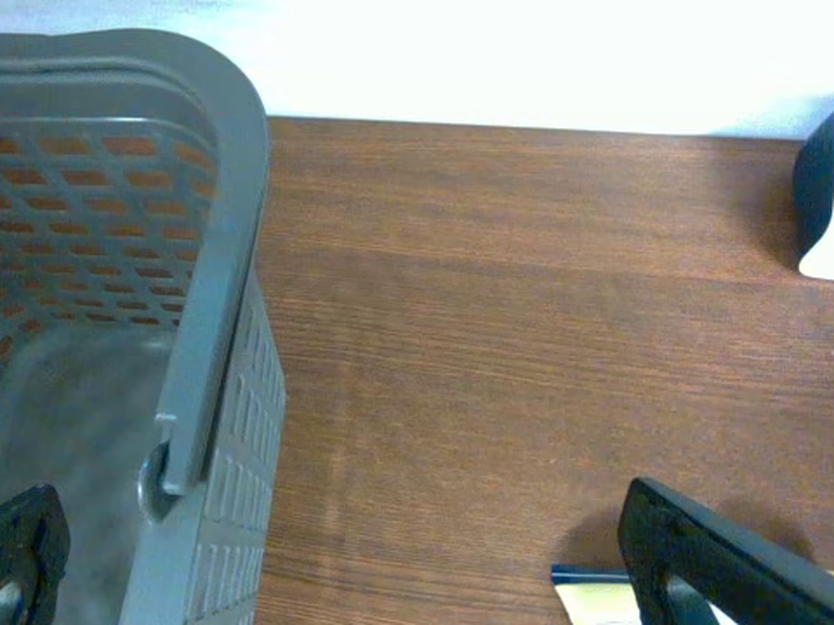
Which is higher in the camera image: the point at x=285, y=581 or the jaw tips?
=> the jaw tips
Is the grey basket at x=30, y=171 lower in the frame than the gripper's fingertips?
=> no
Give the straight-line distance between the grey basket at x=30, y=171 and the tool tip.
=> 328 mm
